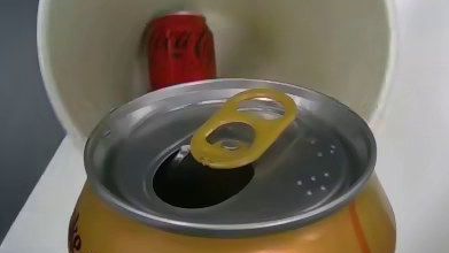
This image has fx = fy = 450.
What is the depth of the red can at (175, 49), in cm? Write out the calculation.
Physical span ≈ 6.2 cm
Endpoints: (147, 53), (212, 44)
Span in the image = √((212 - 147)² + (53 - 44)²) = 66 px
Depth = focal length × physical span / span in the image = 450 × 6.2 / 66 = 42.3 cm
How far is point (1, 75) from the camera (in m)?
1.22
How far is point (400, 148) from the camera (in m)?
0.52
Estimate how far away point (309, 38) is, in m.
0.38
